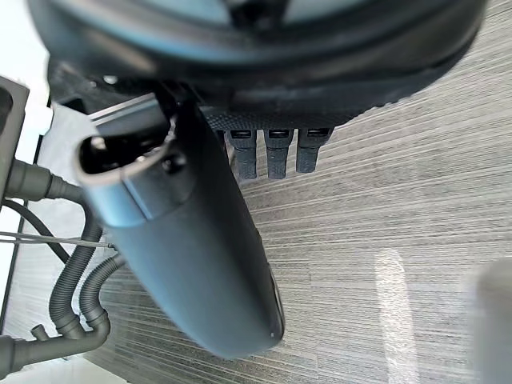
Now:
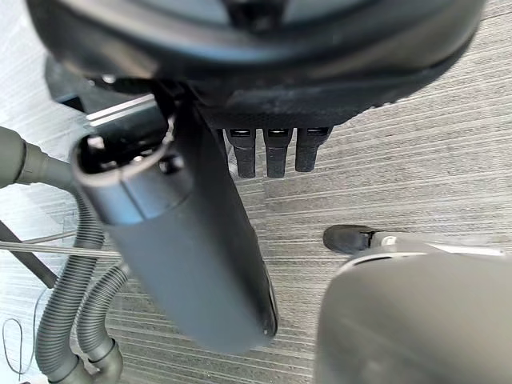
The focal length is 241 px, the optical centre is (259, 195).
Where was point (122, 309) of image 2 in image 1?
[137, 304]
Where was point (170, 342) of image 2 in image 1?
[168, 332]
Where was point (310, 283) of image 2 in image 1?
hidden
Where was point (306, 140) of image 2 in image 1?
on the gripper
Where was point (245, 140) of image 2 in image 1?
on the gripper
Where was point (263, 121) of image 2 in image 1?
on the gripper
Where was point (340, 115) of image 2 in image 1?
on the gripper
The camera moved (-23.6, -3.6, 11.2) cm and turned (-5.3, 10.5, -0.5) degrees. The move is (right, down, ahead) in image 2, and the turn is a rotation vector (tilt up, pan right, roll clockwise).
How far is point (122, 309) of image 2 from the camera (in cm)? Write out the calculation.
In image 1: (137, 304)
Lens distortion: small
Without the rotation = (137, 304) rotated by (5.3, -10.5, 0.5) degrees = (81, 288)
Parallax in x = 81 - 122 = -41 px
Pixels from centre = 81 - 259 = -178 px
Depth = (focal length * move right - pixels from centre * move ahead) / parallax = (241 * (-23.6) - (-178) * 11.2) / (-41) = (-5687.6 - (-1993.6)) / (-41) = -3694 / (-41) = 90.1 cm
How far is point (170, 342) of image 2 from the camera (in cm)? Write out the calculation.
In image 1: (168, 332)
Lens distortion: small
Without the rotation = (168, 332) rotated by (5.3, -10.5, 0.5) degrees = (118, 314)
Parallax in x = 118 - 170 = -52 px
Pixels from centre = 118 - 259 = -141 px
Depth = (focal length * move right - pixels from centre * move ahead) / parallax = (241 * (-23.6) - (-141) * 11.2) / (-52) = (-5687.6 - (-1579.2)) / (-52) = -4108.4 / (-52) = 79.0 cm
